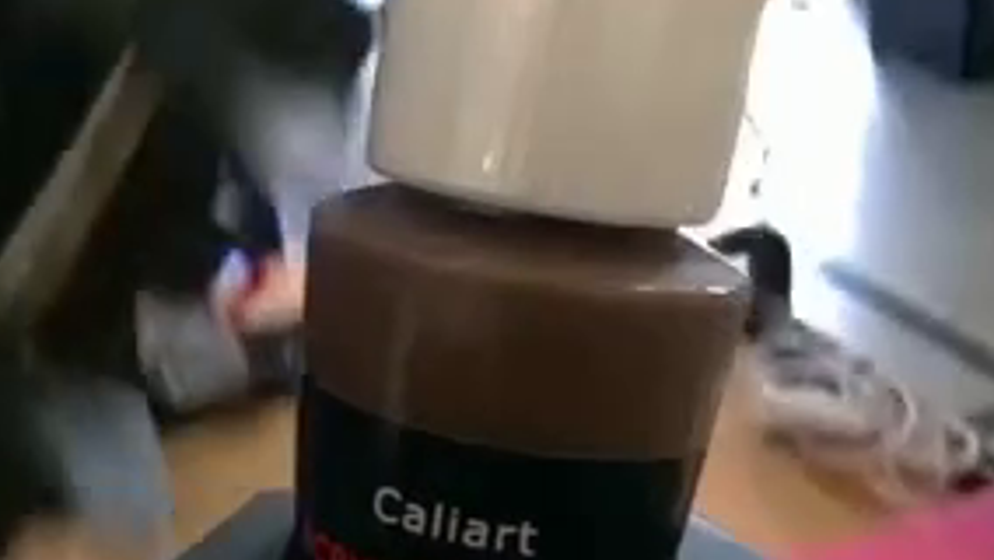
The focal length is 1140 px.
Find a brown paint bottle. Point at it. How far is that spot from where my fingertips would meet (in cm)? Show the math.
Where the fingertips would meet: pixel (476, 543), depth ~ 10.9 cm
Brown paint bottle: pixel (523, 313), depth ~ 7.4 cm
Ahead = object depth - fingertip depth = 7.4 - 10.9 = -3.5 cm
Right of the fingertips ~ 0.0 cm
Down from the fingertips ~ -2.1 cm
Straight-line distance = sqrt(ahead**2 + right**2 + down**2) = sqrt((-3.5)**2 + 0.0**2 + (-2.1)**2) = 4.1 cm
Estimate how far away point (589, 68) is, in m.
0.072
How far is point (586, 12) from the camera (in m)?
0.071
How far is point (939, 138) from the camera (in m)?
2.992
